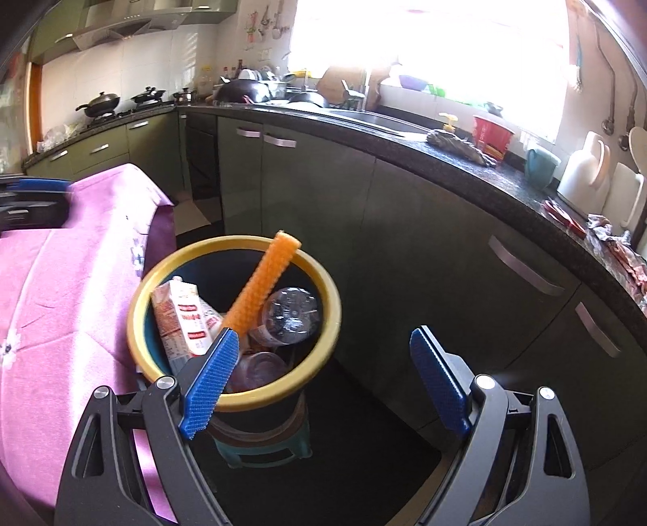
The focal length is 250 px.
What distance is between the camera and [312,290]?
29.3cm

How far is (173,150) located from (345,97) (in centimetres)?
135.7

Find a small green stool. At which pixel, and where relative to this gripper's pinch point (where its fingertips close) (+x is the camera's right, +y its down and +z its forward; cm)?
(263,449), offset (-12.5, 35.0, 28.5)

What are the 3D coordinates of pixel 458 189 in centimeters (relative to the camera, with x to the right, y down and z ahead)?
(20.3, -11.5, 31.7)

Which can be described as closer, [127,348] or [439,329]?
[127,348]

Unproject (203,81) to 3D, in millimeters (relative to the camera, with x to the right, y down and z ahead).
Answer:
(-1058, -1658, 1579)

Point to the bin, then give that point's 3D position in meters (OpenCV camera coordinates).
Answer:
[323,283], at (0.002, 0.019, 0.278)

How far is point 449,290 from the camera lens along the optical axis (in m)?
0.40

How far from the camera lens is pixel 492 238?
11.88 inches

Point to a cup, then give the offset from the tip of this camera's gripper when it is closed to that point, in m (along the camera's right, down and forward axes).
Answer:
(259, 370), offset (-0.065, 0.070, 0.106)

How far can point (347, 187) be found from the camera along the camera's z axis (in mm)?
489

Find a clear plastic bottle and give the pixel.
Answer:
(291, 310)

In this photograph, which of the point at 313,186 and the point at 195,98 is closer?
the point at 313,186

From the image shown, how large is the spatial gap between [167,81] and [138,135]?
717 mm

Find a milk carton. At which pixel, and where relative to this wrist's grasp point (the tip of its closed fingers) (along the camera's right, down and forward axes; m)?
[182,320], offset (-0.151, 0.020, 0.104)

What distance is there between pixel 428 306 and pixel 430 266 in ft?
0.28

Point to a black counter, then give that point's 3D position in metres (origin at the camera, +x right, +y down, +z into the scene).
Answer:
(464,170), at (0.207, -0.140, 0.298)

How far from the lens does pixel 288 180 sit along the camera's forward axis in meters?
0.63

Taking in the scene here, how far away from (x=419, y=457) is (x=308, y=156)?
0.96 m

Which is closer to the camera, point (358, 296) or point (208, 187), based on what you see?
point (358, 296)

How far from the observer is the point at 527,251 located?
0.26m

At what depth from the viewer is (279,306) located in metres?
0.26

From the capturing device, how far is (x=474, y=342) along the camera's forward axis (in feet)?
1.26
